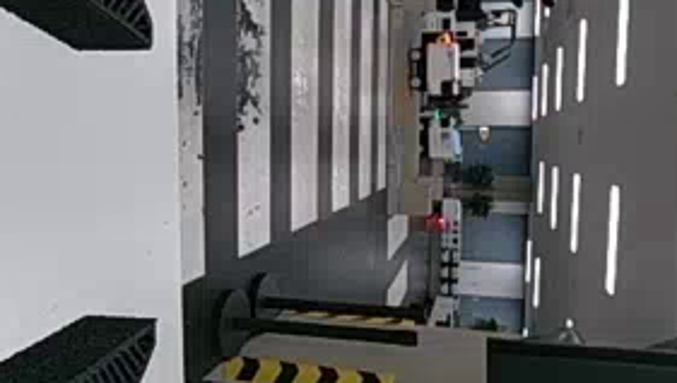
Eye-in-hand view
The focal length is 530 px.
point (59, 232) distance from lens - 489 mm
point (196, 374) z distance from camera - 2240 mm
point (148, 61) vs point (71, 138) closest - point (71, 138)
